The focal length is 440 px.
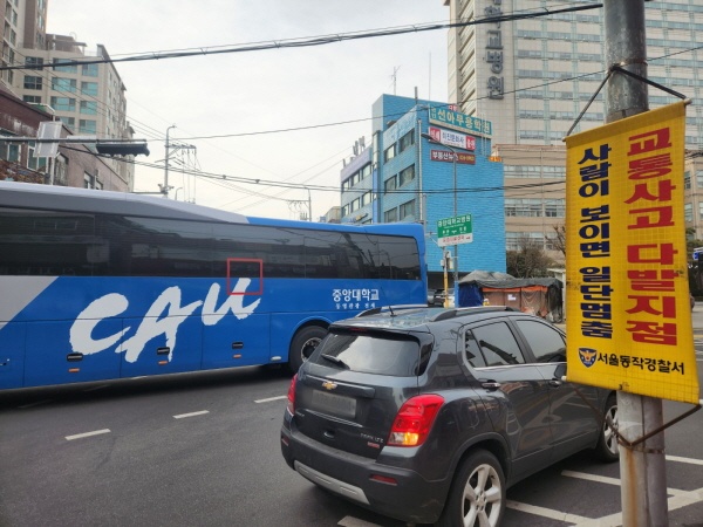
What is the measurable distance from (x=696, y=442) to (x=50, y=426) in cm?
811

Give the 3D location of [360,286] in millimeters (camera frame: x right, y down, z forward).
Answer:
(203, 528, 10266)

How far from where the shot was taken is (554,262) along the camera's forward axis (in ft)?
170

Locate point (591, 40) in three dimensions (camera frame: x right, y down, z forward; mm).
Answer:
(39765, -37043, 73688)

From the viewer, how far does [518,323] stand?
13.6 ft

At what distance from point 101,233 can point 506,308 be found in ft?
21.2

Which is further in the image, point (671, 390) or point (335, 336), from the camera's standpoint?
point (335, 336)

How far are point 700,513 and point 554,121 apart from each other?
7937cm

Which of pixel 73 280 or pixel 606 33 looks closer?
pixel 606 33

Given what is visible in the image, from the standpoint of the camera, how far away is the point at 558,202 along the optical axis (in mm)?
64500

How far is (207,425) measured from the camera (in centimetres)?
602

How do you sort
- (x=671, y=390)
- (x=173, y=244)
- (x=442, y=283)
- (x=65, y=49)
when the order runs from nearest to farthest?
(x=671, y=390) < (x=173, y=244) < (x=442, y=283) < (x=65, y=49)

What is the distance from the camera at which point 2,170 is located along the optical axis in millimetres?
21828

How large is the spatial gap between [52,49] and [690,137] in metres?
111

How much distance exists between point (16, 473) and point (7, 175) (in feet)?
77.2

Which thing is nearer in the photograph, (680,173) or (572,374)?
(680,173)

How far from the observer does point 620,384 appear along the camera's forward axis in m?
2.54

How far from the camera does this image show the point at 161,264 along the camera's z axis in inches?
311

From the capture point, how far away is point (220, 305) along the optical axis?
27.8 feet

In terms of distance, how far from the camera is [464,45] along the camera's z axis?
75.6 metres

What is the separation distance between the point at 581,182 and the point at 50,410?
778cm

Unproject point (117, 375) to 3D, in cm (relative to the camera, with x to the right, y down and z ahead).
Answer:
(-393, 188, 747)

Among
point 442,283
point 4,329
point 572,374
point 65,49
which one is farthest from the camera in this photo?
point 65,49
